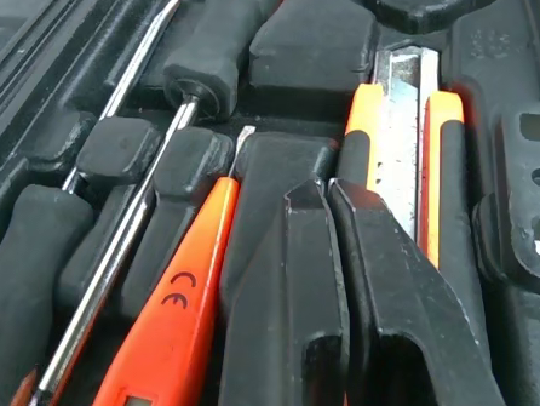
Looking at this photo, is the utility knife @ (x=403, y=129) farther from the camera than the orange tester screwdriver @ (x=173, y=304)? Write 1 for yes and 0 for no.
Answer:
1
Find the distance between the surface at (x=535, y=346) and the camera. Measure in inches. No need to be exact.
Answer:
Approximately 3in.
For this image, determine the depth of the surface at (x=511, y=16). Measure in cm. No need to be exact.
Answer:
The camera is 13cm from the surface at (x=511, y=16).
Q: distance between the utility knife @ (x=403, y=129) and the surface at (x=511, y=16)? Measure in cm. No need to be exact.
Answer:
They're about 5cm apart.
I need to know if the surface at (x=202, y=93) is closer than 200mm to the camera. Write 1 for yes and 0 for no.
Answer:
1
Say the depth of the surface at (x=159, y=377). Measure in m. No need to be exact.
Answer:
Close to 0.08m.
